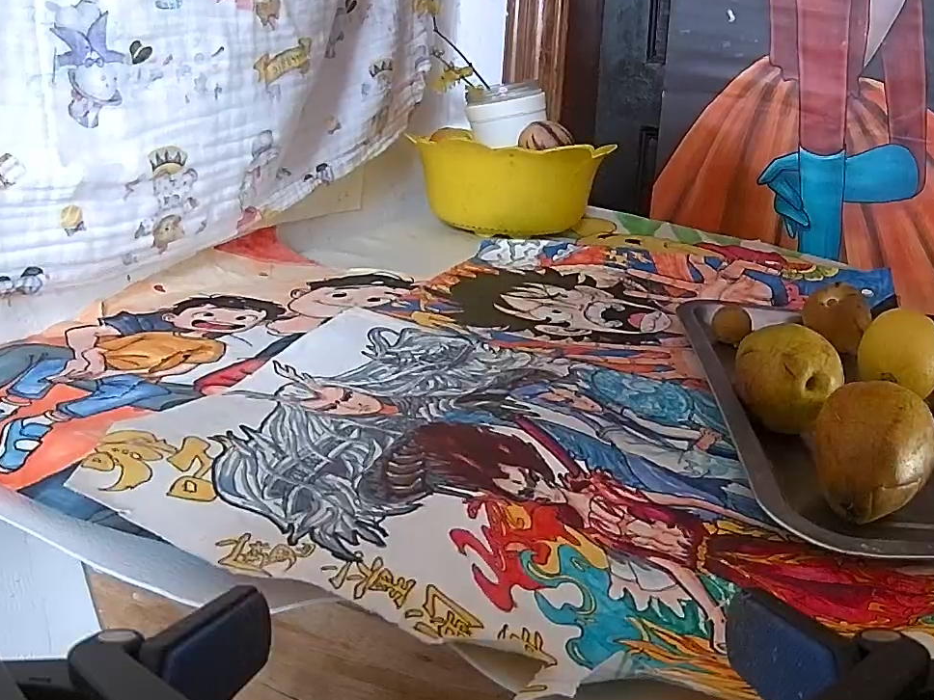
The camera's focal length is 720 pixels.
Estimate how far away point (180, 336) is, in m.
0.388
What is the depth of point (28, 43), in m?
0.267
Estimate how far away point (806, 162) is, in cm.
94.6
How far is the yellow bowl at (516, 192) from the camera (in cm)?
73.3
